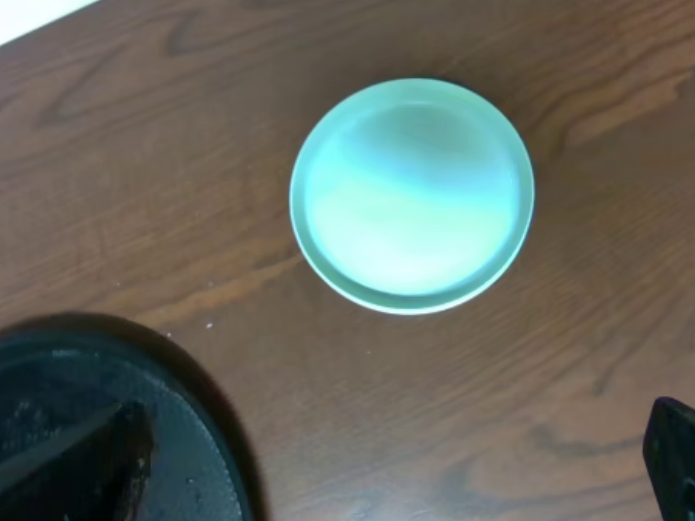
Now determine: the spot at (418, 498) or the spot at (265, 255), which is farther from the camera?
=> the spot at (265, 255)
Now determine: the spot at (54, 457) or the spot at (259, 26), which is farther from the camera?
=> the spot at (259, 26)
Now determine: the spot at (685, 285) or the spot at (26, 189), which is farther from the camera?
=> the spot at (26, 189)
camera to the spot at (39, 202) distance pls
=> 19 in
What's the length of the vector from the spot at (26, 189) to the spot at (265, 255)?
=> 9 in
